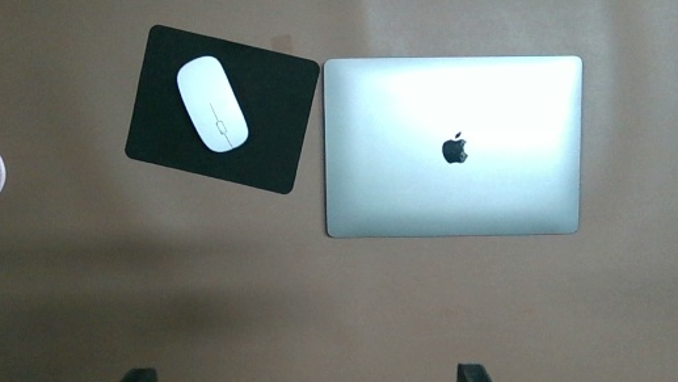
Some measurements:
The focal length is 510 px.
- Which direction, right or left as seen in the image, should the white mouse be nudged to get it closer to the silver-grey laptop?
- Right
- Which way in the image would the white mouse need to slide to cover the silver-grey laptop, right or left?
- Right
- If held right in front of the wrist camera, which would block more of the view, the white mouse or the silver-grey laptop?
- The silver-grey laptop
